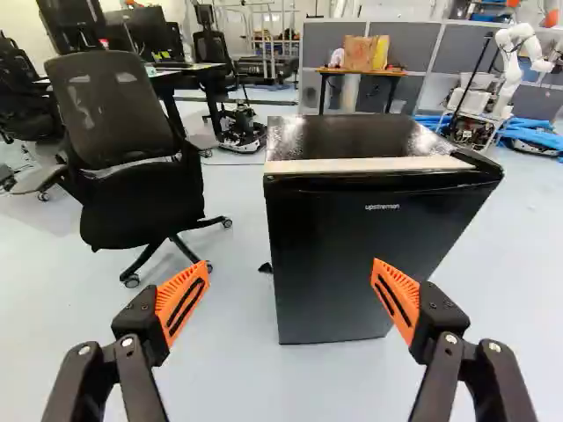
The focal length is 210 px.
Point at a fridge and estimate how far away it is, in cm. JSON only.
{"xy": [352, 242], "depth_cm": 47.4}
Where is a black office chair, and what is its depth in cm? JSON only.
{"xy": [131, 167], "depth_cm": 95.9}
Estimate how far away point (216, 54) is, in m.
2.170
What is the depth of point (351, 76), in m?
2.703
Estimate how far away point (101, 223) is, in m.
0.777
